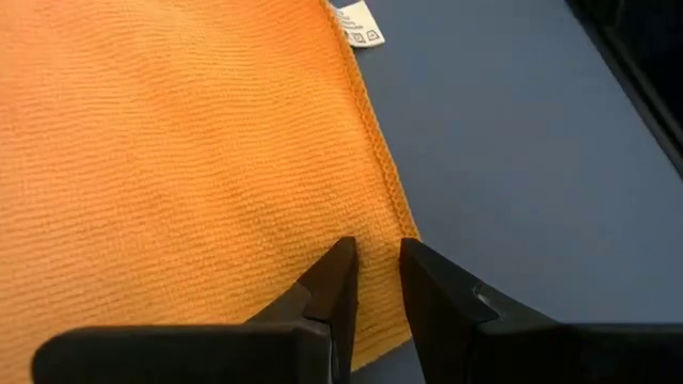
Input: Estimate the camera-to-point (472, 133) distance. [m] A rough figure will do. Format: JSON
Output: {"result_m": 0.14}
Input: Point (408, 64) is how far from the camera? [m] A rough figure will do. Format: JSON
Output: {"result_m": 0.14}
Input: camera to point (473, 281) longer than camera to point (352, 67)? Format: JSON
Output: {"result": false}
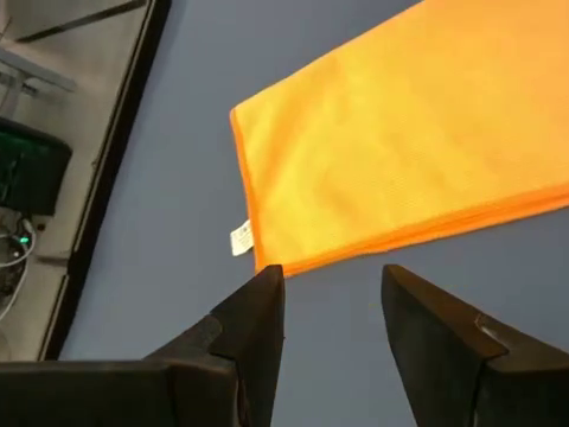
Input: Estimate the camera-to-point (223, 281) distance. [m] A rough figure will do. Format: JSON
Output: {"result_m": 0.31}
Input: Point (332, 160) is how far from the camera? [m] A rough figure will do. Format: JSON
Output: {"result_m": 0.26}
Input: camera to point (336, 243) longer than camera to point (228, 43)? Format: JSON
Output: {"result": false}
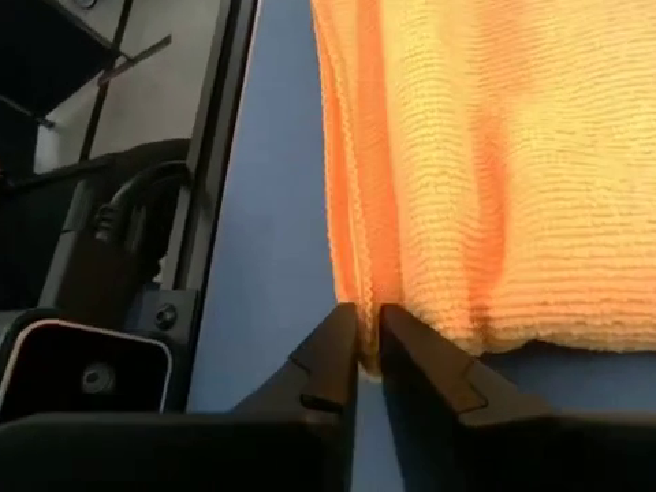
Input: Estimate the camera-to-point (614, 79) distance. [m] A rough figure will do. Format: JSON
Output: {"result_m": 0.11}
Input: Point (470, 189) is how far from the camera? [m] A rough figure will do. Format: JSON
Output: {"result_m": 0.11}
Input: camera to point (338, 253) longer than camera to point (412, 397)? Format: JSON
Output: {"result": true}
